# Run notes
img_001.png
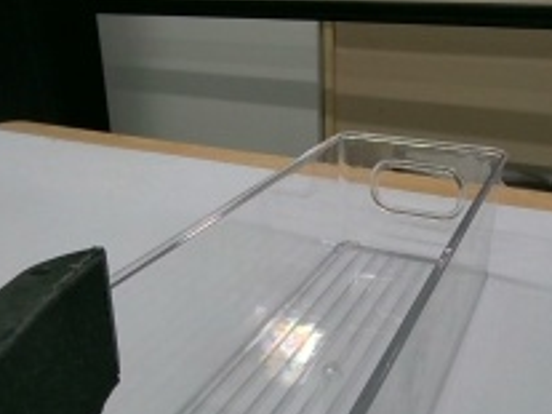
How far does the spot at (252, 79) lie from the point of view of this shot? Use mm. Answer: 1657 mm
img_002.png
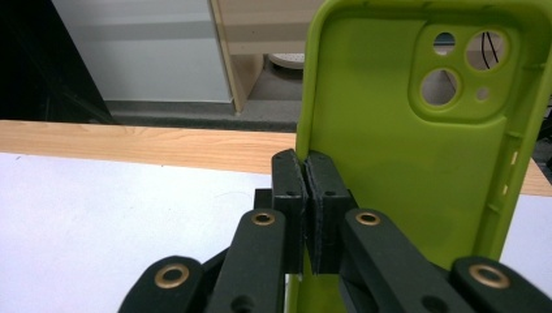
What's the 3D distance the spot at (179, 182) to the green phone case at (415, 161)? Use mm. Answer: 245 mm
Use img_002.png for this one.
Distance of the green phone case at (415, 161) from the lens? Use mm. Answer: 106 mm
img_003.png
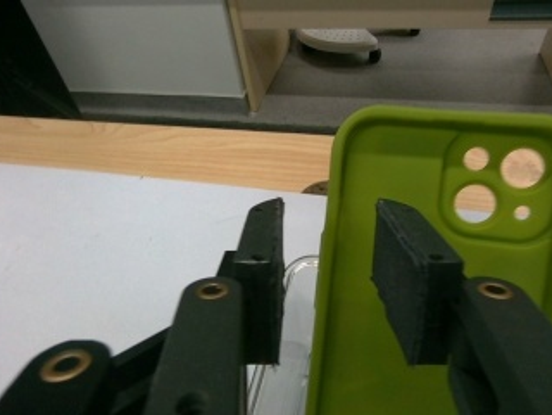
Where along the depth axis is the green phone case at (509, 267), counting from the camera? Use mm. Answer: 120 mm
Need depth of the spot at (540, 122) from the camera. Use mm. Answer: 109 mm
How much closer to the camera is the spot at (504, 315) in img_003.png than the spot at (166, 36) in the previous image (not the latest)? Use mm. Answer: 1247 mm
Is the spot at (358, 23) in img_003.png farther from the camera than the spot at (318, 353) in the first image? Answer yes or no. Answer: Yes
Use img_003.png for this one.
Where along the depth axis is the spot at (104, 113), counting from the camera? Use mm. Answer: 1617 mm
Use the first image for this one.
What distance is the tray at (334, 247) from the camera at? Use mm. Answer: 362 mm
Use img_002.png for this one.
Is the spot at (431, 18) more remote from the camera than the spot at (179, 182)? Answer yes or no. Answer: No
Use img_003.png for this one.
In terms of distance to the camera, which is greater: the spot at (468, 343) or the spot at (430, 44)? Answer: The spot at (430, 44)
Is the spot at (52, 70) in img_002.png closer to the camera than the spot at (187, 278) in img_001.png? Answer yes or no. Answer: No
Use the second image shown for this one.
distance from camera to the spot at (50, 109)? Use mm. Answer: 1262 mm
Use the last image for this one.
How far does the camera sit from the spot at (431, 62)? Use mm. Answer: 1612 mm
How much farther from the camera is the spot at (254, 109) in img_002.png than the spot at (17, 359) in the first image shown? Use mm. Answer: 1514 mm
